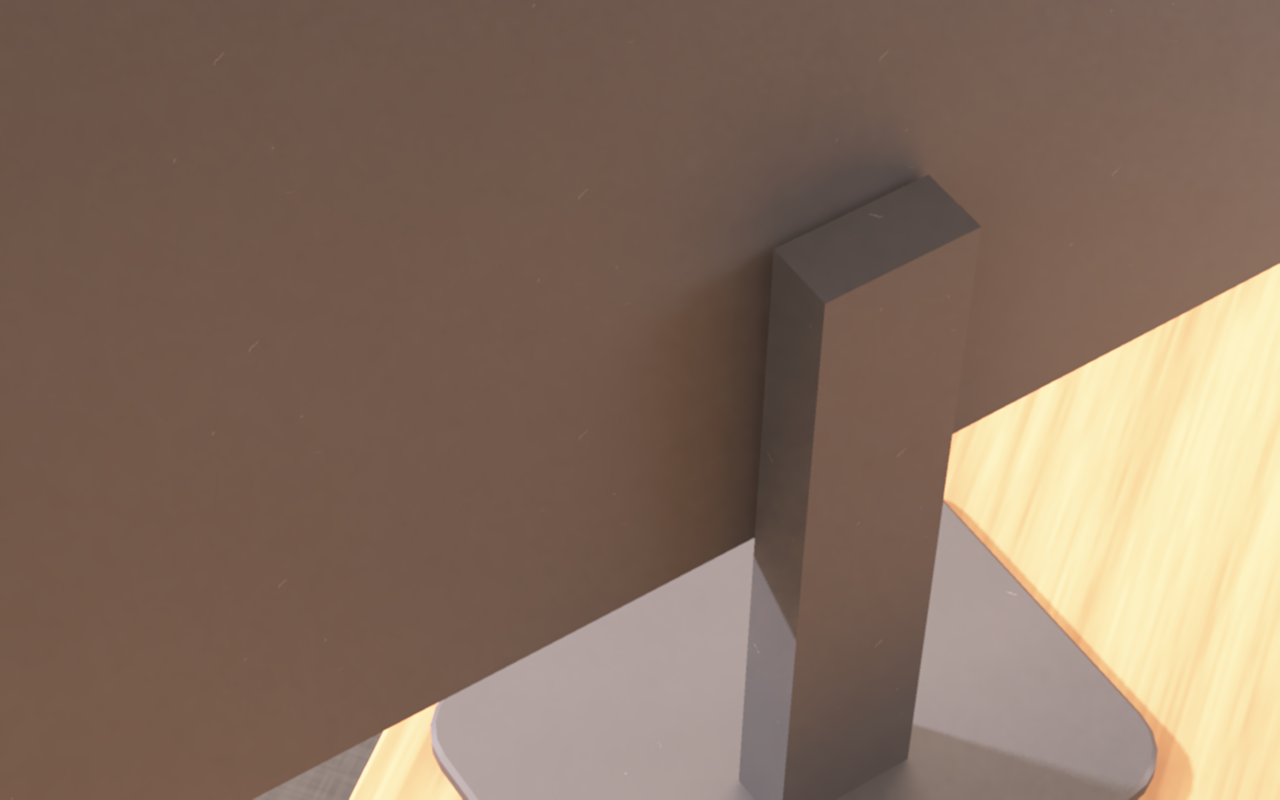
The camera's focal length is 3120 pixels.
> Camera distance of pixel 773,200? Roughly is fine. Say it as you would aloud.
Eight hundred seventy-three millimetres.
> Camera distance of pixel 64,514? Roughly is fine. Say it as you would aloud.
Seven hundred eighty-six millimetres.
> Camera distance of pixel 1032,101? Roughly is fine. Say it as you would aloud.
Nine hundred fifteen millimetres.
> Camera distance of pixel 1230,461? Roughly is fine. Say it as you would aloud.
One thousand two hundred one millimetres.
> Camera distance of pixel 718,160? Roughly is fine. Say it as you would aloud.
Eight hundred forty-six millimetres.
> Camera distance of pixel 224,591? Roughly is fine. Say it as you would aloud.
Eight hundred forty-seven millimetres.
